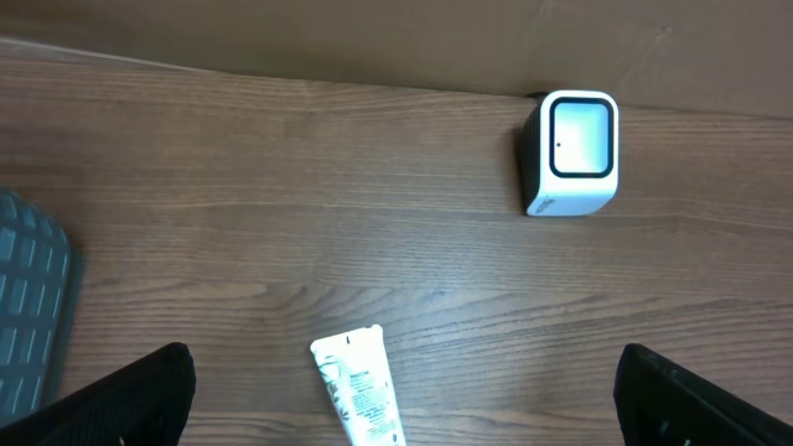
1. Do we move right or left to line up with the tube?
Left.
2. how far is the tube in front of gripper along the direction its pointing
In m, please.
About 0.214 metres.
